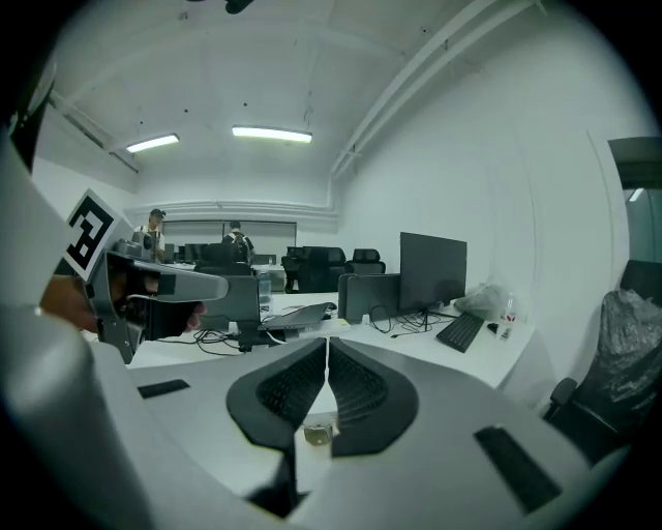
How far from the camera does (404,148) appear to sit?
1.584 m

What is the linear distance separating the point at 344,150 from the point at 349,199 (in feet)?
3.486

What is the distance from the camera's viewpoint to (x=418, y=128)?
1331mm

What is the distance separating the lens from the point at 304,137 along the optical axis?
1.900 m

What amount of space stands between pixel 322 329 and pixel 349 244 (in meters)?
2.651

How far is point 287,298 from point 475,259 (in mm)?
1488

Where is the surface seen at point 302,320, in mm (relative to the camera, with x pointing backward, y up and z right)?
(-592, -234, -125)

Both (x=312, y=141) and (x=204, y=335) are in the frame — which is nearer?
(x=204, y=335)

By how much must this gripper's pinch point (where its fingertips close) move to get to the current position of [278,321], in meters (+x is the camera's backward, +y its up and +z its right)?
(-0.506, -0.199, -0.226)

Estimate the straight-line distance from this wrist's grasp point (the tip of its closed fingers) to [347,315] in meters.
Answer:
0.659

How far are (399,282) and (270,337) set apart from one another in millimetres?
596

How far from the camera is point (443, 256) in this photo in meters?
0.752

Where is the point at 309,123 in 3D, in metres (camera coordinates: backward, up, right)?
(-2.133, 2.360, -0.414)

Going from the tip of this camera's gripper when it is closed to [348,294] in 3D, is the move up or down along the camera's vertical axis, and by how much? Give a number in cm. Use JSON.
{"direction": "down", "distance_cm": 10.1}

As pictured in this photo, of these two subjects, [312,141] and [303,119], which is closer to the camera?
[303,119]

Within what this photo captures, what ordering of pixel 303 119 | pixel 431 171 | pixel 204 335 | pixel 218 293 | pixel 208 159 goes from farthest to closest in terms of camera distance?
pixel 208 159 > pixel 303 119 > pixel 431 171 > pixel 204 335 > pixel 218 293

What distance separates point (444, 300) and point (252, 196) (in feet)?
11.497

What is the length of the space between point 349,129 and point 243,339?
3.228 metres

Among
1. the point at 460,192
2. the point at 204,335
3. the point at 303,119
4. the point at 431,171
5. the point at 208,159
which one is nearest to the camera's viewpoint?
the point at 204,335

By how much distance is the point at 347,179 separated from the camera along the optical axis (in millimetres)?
3258

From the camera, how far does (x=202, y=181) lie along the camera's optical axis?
2487 millimetres

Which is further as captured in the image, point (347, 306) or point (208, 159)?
point (208, 159)

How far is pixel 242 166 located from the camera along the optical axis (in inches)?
107.29

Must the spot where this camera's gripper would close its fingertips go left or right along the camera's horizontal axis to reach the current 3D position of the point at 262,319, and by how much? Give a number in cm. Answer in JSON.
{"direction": "left", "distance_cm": 34.2}

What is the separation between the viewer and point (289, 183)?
3079mm

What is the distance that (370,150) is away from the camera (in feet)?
7.580

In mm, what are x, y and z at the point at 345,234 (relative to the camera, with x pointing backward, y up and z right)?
(-3325, 591, 259)
